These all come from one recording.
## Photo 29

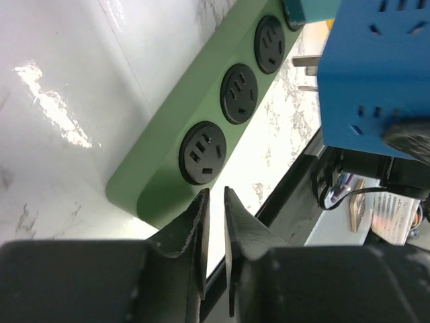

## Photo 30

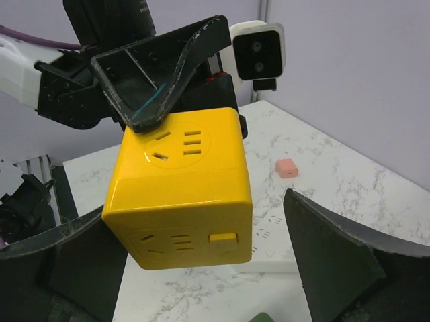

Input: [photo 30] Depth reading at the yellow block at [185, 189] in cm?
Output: 10.2
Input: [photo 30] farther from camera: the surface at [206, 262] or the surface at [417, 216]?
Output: surface at [417, 216]
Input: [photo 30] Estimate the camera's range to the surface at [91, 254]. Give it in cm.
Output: 9.4
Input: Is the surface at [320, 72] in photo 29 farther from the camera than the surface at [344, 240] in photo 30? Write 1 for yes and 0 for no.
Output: 1
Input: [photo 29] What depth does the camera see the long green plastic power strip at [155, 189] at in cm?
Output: 12.9
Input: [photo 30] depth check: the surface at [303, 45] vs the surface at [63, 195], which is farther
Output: surface at [303, 45]
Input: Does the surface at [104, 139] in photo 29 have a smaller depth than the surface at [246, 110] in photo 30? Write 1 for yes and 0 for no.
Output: 1
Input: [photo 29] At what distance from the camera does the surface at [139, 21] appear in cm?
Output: 13.5
